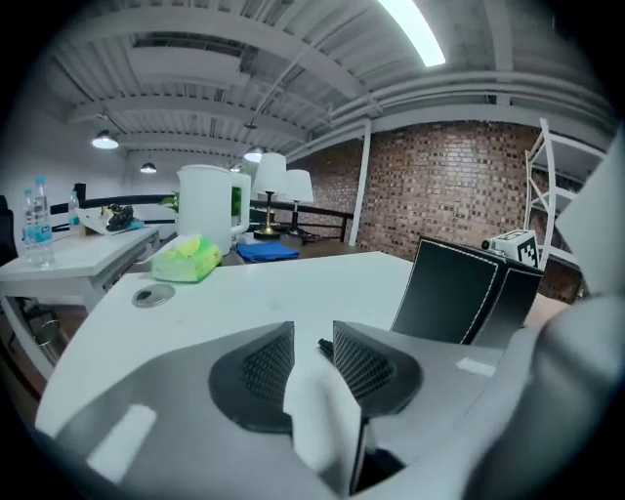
Q: Now find how far pixel (403, 214) is from pixel (187, 231). Use inches. Digits only.
A: 85.8
Q: Find the distance between pixel (187, 231) and the camera. Use inches. Digits only.
A: 11.4
Q: Depth reading at pixel (403, 214) (inches)? Digits only.
A: 70.1
Q: In this picture, how far from the camera is pixel (217, 316) (inches)? Digits only.
A: 5.8
Q: I need to know: is pixel (327, 370) nearer the camera than pixel (237, 270) is? (Y/N)
A: Y
